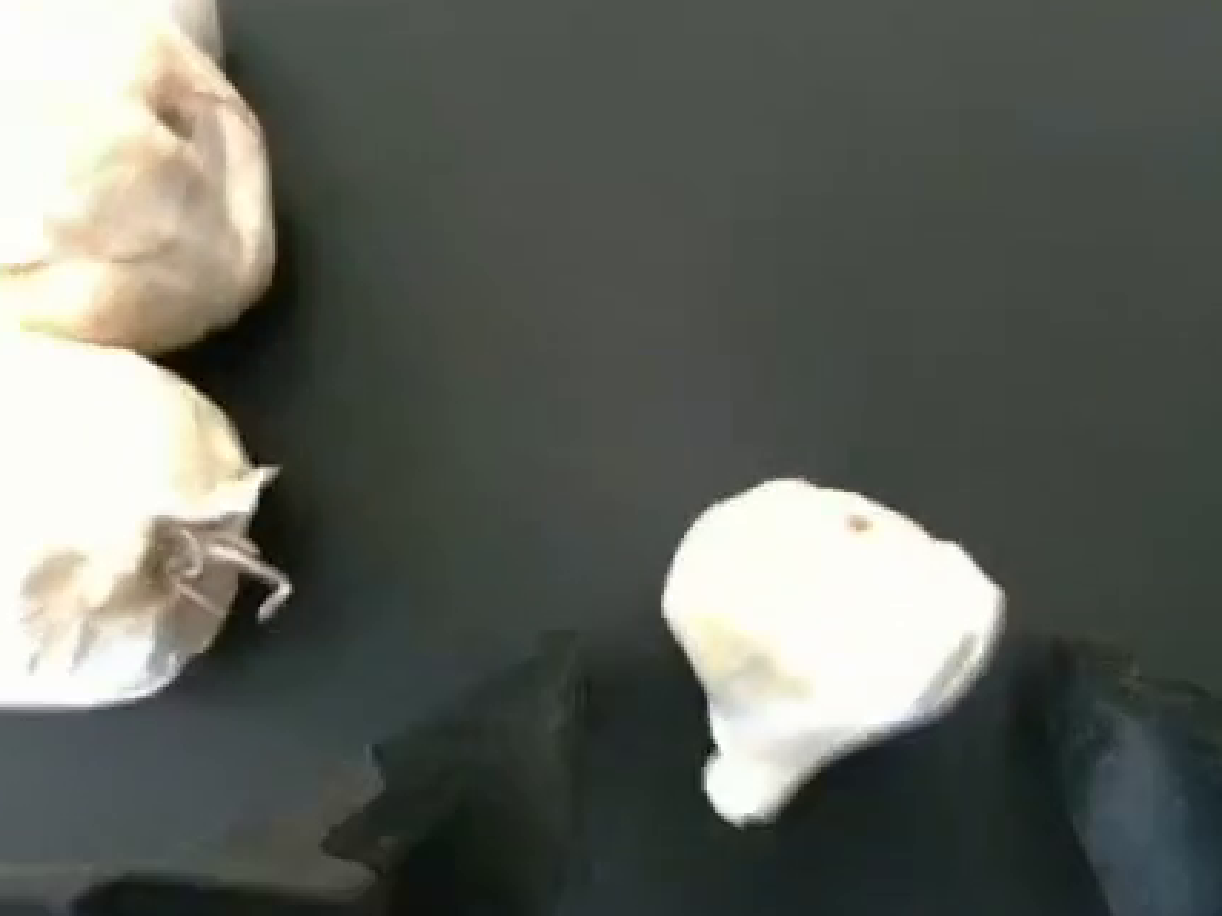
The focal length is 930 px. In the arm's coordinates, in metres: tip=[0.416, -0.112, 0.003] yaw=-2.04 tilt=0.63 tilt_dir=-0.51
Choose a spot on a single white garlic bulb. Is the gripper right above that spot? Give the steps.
Single white garlic bulb: at (822, 662)
Going straight down, the gripper lands at: (823, 675)
Error right in the picture ≈ -0.002 m
Error up in the picture ≈ -0.001 m
Picture right, in the arm's axes = (cos(yaw), sin(yaw)) = (cos(-2.04), sin(-2.04)) = (-0.452, -0.892)
Picture up, in the arm's axes = (-sin(yaw), cos(yaw)) = (0.892, -0.452)
Move = error right × picture right + error up × picture up = -0.002 × (-0.452, -0.892) + (-0.001) × (0.892, -0.452) = (0.000, 0.002) m
New position = tip + move = (0.416, -0.112) + (0.000, 0.002) = (0.416, -0.110) m
Length of the move = √(0.000² + 0.002²) = 0.002 m
Lined up (within 0.02 m)? 0.002 < 0.02, so yes
